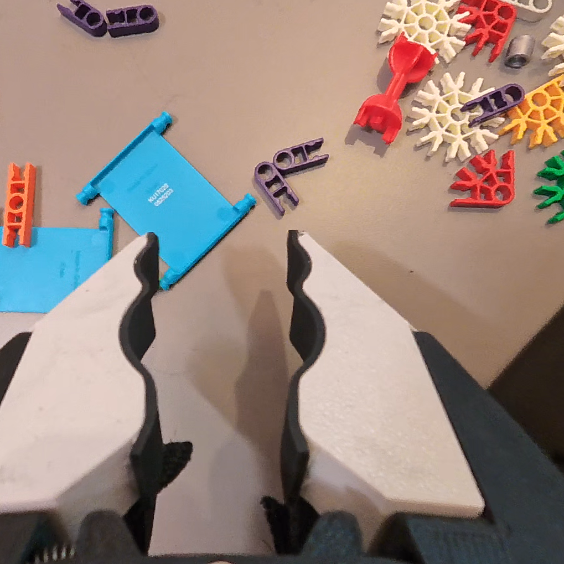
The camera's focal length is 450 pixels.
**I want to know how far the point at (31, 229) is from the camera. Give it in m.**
0.186 m

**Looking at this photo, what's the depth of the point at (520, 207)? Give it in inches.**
8.1 in

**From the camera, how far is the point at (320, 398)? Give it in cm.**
7.9 cm

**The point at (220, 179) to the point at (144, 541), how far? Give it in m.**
0.155 m

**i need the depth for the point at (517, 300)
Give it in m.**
0.200 m

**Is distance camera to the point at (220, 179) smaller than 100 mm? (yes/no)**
no

